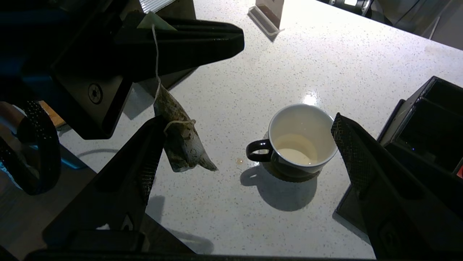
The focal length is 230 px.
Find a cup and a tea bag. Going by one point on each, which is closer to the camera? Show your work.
Cup: at (299, 145), depth ≈ 37.1 cm
Tea bag: at (177, 132), depth ≈ 12.1 cm
Comparison: 12.1 < 37.1
Closer: tea bag
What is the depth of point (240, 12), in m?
0.575
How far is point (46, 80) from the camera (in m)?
0.097
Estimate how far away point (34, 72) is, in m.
0.096
